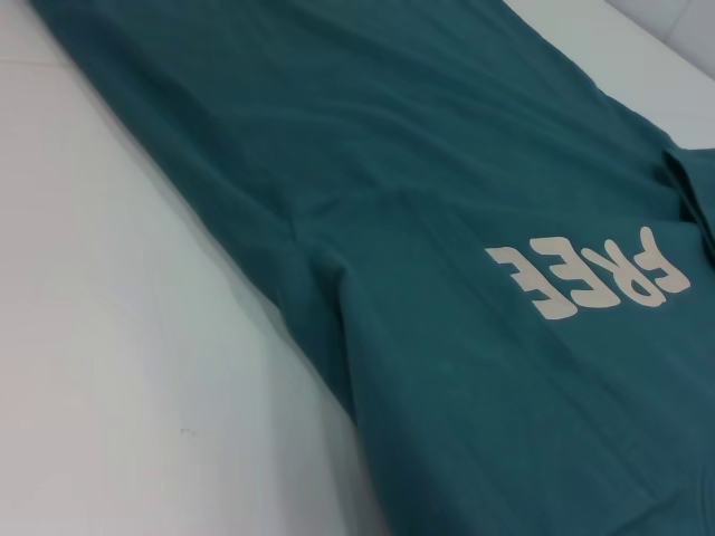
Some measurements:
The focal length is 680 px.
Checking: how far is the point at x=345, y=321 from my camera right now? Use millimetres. 265 millimetres
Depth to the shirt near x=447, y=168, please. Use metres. 0.421 metres
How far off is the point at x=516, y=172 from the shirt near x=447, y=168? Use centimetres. 5.8 centimetres
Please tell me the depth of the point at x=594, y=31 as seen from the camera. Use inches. 32.7 inches
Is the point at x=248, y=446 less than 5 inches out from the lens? no
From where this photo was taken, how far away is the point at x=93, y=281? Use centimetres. 25.2 centimetres
